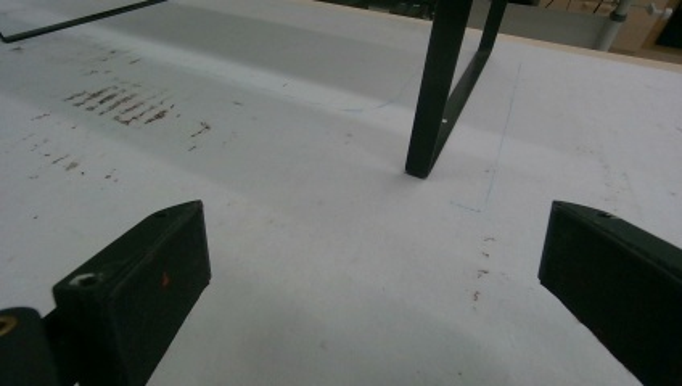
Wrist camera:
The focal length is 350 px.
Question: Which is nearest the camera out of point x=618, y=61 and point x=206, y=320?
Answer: point x=206, y=320

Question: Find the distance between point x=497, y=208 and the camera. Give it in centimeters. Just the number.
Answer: 15.9

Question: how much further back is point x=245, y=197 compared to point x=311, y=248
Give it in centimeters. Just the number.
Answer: 2.1

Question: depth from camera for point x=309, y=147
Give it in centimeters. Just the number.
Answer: 19.1

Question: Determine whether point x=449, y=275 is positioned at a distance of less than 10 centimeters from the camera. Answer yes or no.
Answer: No

